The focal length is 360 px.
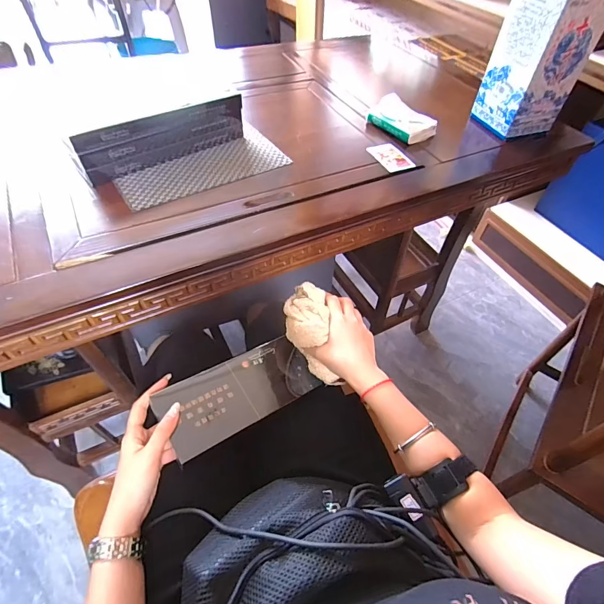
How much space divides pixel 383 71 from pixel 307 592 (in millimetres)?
2295

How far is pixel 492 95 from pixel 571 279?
808 millimetres

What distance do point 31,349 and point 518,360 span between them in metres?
1.35

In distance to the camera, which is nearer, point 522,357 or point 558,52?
point 558,52

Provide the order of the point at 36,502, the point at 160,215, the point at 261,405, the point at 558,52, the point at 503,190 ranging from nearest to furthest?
the point at 261,405 < the point at 160,215 < the point at 558,52 < the point at 503,190 < the point at 36,502

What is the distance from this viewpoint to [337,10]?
1997 millimetres

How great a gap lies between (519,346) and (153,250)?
1275 mm

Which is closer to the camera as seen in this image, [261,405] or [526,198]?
[261,405]

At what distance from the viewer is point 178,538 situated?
1.593ft

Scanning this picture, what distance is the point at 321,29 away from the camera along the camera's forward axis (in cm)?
216.9

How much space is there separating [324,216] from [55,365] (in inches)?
25.54

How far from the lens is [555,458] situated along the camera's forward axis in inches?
23.35

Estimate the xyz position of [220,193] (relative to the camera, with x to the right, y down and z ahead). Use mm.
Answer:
(-128, -173, 602)

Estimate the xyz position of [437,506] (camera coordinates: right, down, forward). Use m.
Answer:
(0.150, 0.224, 0.383)

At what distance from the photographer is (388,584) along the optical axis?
326 mm

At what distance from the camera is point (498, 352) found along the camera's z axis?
1.26 m

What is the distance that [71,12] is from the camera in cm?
171.8

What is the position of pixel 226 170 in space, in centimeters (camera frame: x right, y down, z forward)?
(-12.6, -22.3, 64.1)

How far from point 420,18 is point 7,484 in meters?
2.61

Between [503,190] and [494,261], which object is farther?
[494,261]

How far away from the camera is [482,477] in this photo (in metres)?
0.38

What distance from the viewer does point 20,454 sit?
2.414ft

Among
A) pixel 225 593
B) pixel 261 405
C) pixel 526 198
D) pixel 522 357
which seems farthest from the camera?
pixel 526 198
